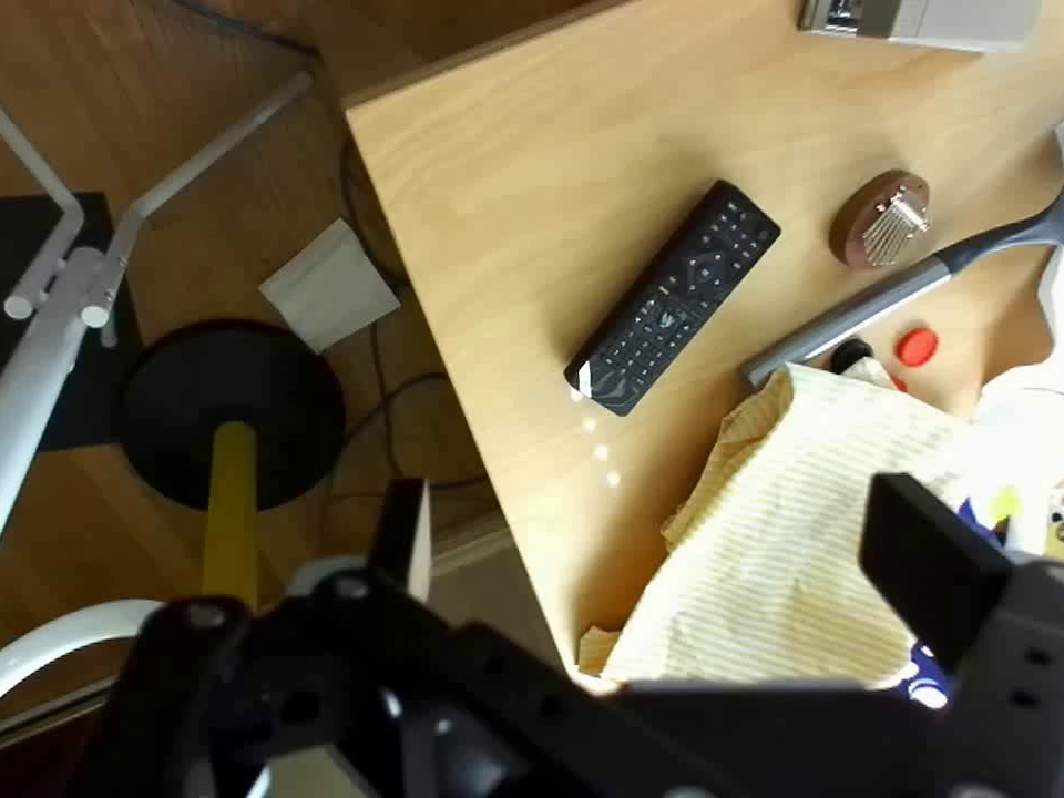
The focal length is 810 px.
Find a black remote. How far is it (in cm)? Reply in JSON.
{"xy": [716, 247], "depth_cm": 51.2}
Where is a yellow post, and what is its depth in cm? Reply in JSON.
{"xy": [228, 561], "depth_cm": 105.8}
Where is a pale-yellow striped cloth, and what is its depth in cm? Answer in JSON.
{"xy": [760, 607], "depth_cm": 70.5}
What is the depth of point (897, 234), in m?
0.552
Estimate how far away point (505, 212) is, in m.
0.494
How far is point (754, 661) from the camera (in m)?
0.708
